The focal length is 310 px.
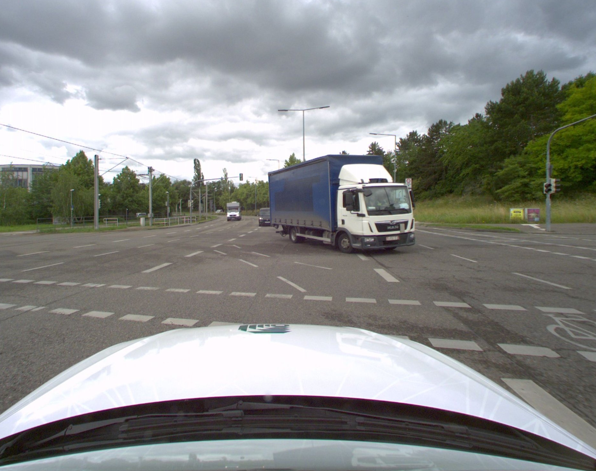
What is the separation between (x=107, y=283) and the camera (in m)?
6.77

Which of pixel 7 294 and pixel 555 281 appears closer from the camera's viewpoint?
pixel 7 294

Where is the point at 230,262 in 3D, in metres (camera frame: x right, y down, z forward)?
(-2.16, 0.82, 9.65)

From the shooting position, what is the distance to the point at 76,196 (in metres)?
39.4

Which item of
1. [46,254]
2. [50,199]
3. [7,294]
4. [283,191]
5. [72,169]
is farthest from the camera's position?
[72,169]

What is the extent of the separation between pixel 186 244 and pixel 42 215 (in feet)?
152

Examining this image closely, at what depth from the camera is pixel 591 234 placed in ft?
61.6

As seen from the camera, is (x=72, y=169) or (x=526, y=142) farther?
(x=72, y=169)

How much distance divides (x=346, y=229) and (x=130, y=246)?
1068cm

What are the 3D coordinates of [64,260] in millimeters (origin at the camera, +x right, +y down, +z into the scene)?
(-8367, 911, 10261)

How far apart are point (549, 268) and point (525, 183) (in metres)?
34.8

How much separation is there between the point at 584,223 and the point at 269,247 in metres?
22.4

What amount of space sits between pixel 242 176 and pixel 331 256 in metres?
32.4

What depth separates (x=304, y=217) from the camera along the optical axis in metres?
13.8

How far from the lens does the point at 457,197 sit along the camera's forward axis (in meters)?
50.6

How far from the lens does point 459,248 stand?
12.6 m

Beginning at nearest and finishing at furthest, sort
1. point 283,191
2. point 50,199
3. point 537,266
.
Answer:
point 537,266
point 283,191
point 50,199

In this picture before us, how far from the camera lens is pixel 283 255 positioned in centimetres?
1101

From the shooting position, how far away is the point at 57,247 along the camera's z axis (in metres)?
15.0

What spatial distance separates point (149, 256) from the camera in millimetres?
10962

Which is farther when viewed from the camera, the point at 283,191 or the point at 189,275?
the point at 283,191

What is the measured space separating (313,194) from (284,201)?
10.1 ft

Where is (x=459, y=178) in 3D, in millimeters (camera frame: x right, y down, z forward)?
(25029, -8985, 52118)
